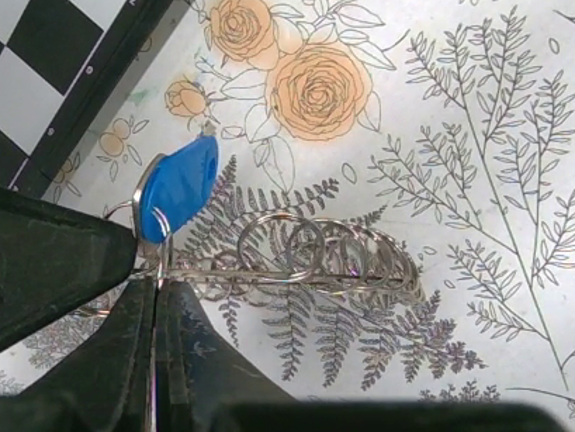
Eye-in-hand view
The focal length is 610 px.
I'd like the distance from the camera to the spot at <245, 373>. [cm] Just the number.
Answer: 8.8
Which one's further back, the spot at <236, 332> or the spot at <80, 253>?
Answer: spot at <236, 332>
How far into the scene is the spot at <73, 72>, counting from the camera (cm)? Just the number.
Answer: 24.7
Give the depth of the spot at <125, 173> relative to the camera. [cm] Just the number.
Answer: 28.2
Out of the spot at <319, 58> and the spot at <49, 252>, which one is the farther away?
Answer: spot at <319, 58>
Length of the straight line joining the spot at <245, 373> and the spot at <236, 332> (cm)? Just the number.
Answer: 21.6
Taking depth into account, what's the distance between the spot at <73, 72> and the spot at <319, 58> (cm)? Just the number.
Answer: 10.3
